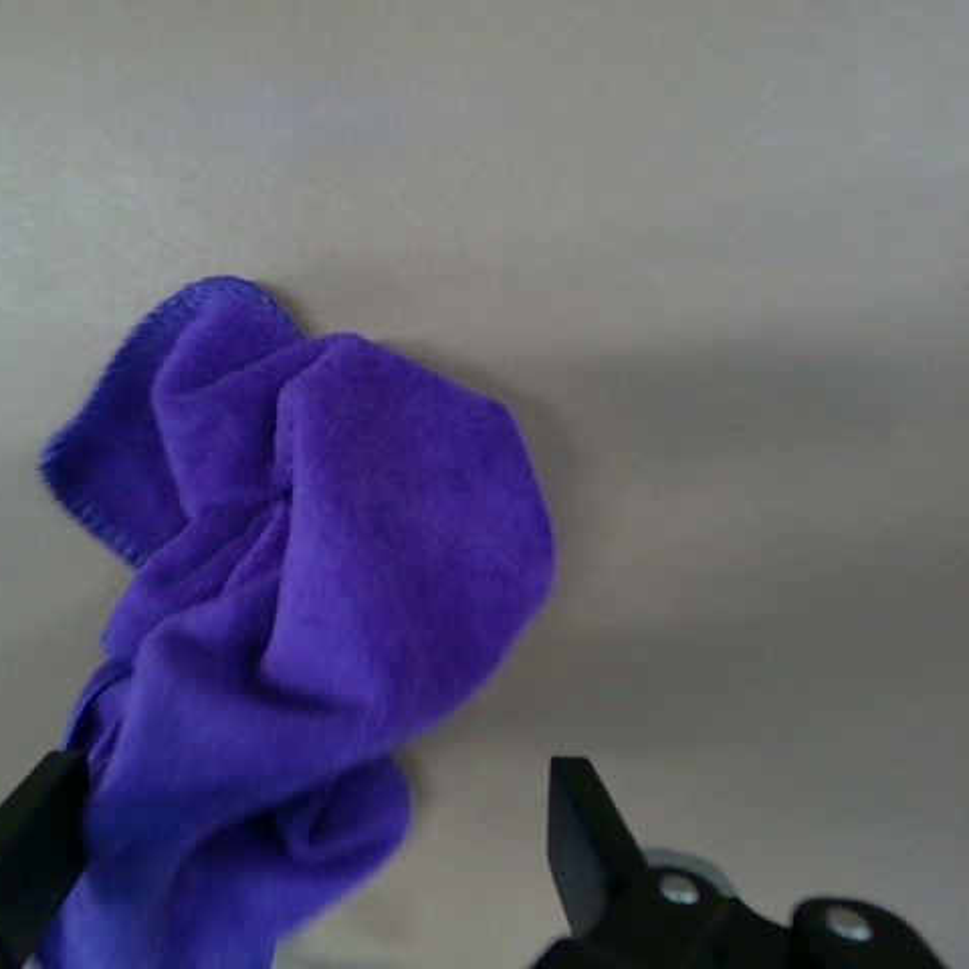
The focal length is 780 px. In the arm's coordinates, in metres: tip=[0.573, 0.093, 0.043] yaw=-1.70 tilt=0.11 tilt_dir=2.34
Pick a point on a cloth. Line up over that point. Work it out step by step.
Cloth: at (313, 608)
Going straight down, the gripper lands at: (348, 671)
Offset right in the image ≈ 0.001 m
Offset up in the image ≈ 0.041 m
Image right, in the arm's axes = (cos(yaw), sin(yaw)) = (cos(-1.70), sin(-1.70)) = (-0.129, -0.992)
Image up, in the arm's axes = (-sin(yaw), cos(yaw)) = (0.992, -0.129)
Move = offset right × image right + offset up × image up = 0.001 × (-0.129, -0.992) + 0.041 × (0.992, -0.129) = (0.041, -0.006) m
Goal = tip + move = (0.573, 0.093) + (0.041, -0.006) = (0.614, 0.087) m
Length of the move = √(0.041² + (-0.006)²) = 0.041 m
Already lined up (within 0.02 m)? 0.041 ≥ 0.02, so no
